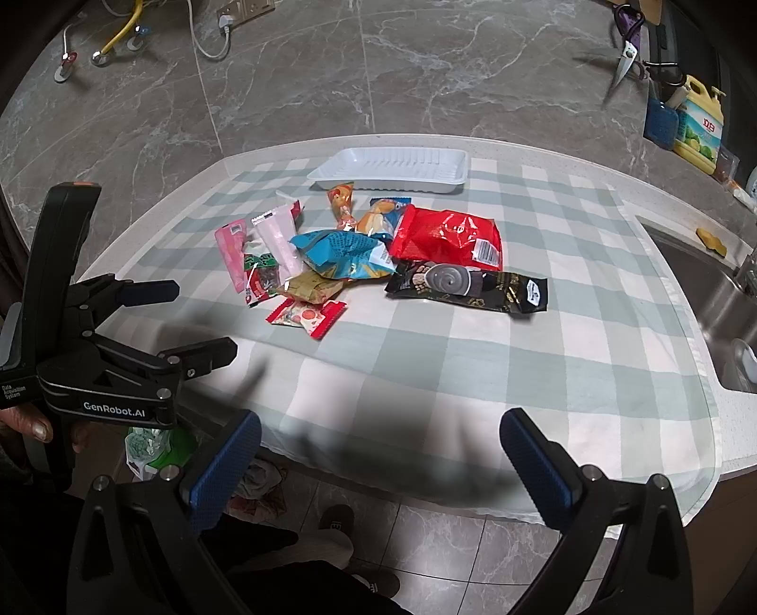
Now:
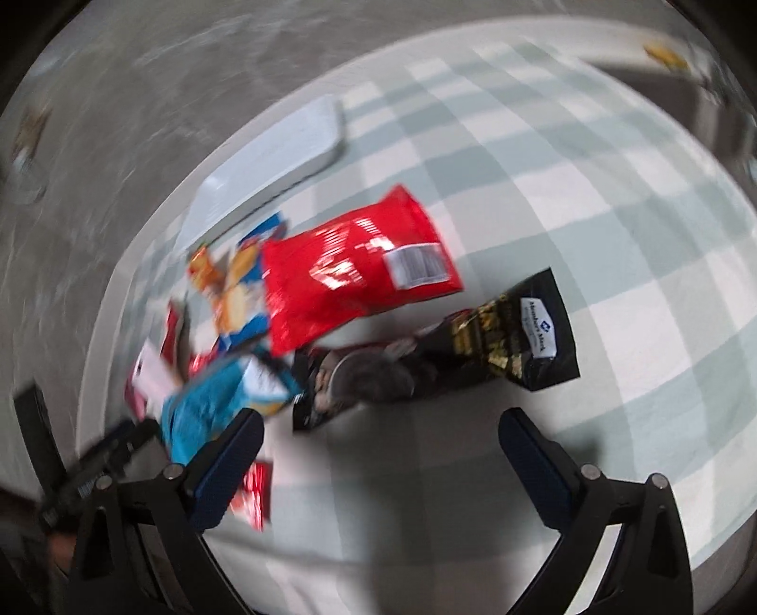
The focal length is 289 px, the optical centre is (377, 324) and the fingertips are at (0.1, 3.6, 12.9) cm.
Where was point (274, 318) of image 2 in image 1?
[399, 237]
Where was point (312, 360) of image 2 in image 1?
[414, 264]
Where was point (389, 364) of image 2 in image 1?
[466, 271]
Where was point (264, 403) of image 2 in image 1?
[376, 268]
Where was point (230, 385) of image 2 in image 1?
[364, 247]
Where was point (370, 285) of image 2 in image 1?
[461, 249]
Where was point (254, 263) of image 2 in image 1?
[391, 210]
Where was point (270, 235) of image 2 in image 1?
[405, 204]
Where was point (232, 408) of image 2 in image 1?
[355, 259]
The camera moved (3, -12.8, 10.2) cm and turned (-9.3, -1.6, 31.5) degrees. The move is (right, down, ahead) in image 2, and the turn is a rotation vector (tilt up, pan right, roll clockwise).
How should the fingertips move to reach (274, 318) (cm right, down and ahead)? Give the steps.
Match in image 1: (399, 237)
Lens distortion: small
With the camera's turn undone = (399, 237) rotated by (9.3, 1.6, -31.5) degrees = (343, 184)
Parallax in y = 184 - 318 = -134 px
Pixels from centre = 184 - 324 = -140 px
Depth = (focal length × move down - pixels from centre × move ahead) / parallax = (289 × (-12.8) - (-140) × 10.2) / (-134) = (-3699.2 - (-1428)) / (-134) = -2271.2 / (-134) = 16.9 cm
Right of the camera ≈ -6.3 cm
Down from the camera ≈ -0.4 cm
Offset = (right, down, depth) - fingertips = (-6.3, -0.4, 16.9) - (0.1, 3.6, 12.9) = (-6.4, -4.0, 4.0) cm
Would the fingertips close on that exact spot? no
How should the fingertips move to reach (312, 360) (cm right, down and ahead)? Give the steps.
Match in image 1: (414, 264)
Lens distortion: small
With the camera's turn undone = (414, 264) rotated by (9.3, 1.6, -31.5) degrees = (372, 201)
Parallax in y = 201 - 360 = -159 px
Pixels from centre = 201 - 324 = -123 px
Depth = (focal length × move down - pixels from centre × move ahead) / parallax = (289 × (-12.8) - (-123) × 10.2) / (-159) = (-3699.2 - (-1254.6)) / (-159) = -2444.6 / (-159) = 15.4 cm
Right of the camera ≈ -3.6 cm
Down from the camera ≈ 2.0 cm
Offset = (right, down, depth) - fingertips = (-3.6, 2.0, 15.4) - (0.1, 3.6, 12.9) = (-3.7, -1.6, 2.5) cm
Would the fingertips close on that exact spot? no
